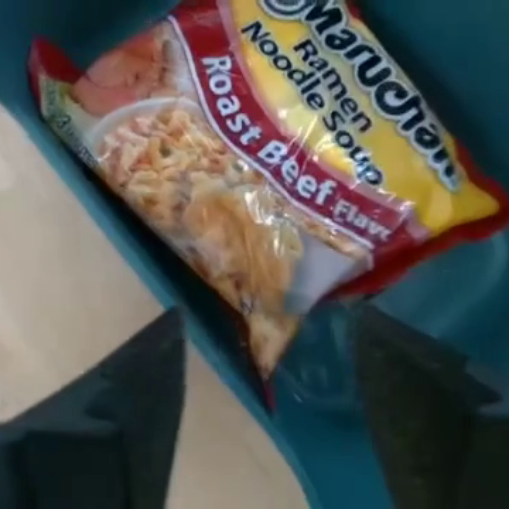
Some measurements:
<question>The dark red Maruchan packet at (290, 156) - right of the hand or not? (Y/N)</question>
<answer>Y</answer>
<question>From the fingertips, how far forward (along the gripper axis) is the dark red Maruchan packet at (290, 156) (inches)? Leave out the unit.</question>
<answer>1.7</answer>
